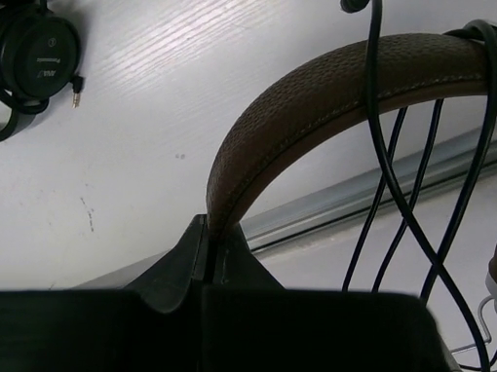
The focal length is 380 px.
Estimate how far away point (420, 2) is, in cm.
26.3
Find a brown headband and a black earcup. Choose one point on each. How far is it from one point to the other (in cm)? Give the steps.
Brown headband: pixel (315, 103), depth ≈ 9.8 cm
Black earcup: pixel (31, 47), depth ≈ 26.6 cm
Offset across the image ≈ 17.9 cm
Depth offset = 26.6 - 9.8 = 16.8 cm
Straight-line distance = √(offset across the image² + depth offset²) = √(17.9² + 16.8²) = 24.5 cm
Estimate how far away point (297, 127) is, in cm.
9.8
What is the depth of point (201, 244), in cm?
11.1
